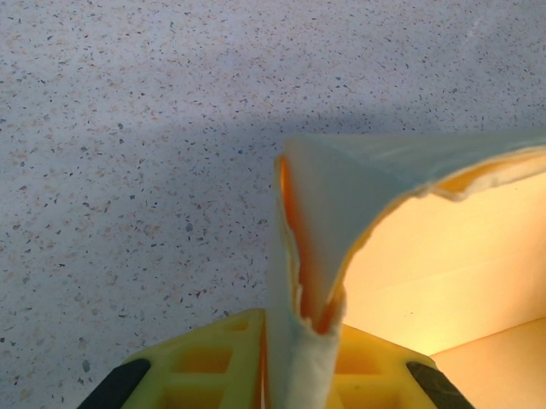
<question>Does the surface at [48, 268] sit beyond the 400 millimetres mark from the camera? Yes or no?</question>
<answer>No</answer>
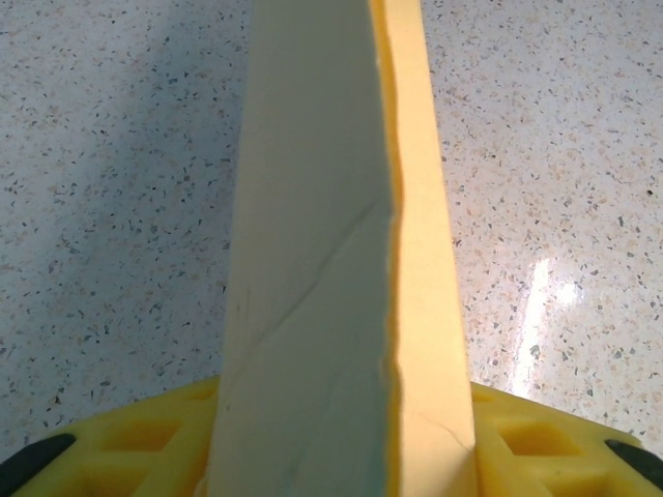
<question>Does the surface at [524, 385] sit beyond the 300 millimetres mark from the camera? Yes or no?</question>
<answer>No</answer>
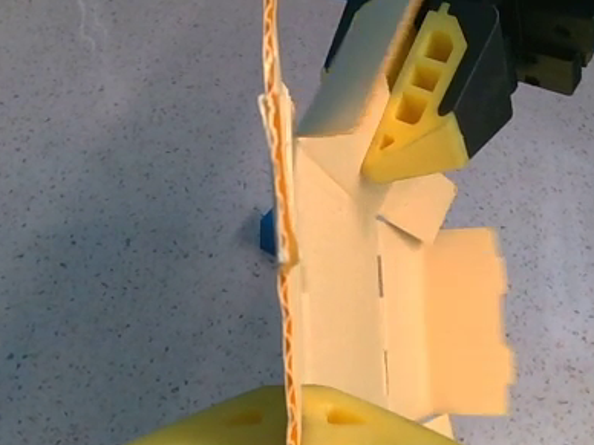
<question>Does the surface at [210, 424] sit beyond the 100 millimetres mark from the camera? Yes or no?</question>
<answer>No</answer>
